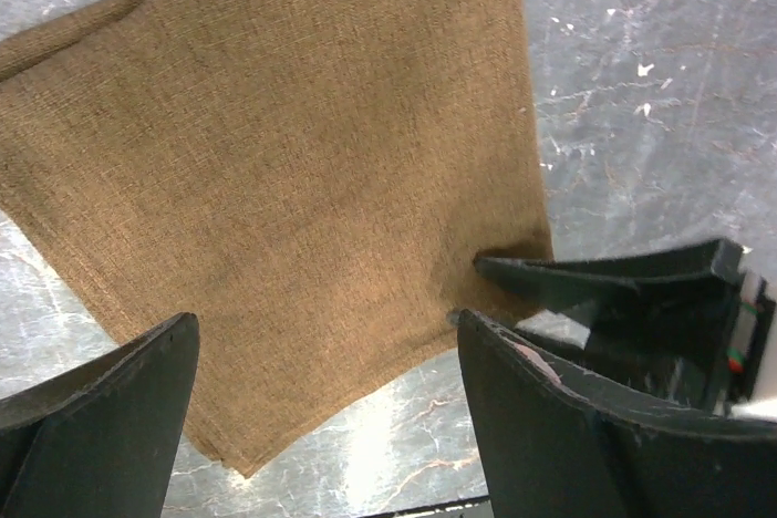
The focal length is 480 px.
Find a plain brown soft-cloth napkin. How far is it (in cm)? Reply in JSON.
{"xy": [250, 155], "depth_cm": 21.2}
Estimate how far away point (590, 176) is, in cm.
29.6
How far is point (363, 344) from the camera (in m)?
0.285
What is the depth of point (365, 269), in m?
0.261
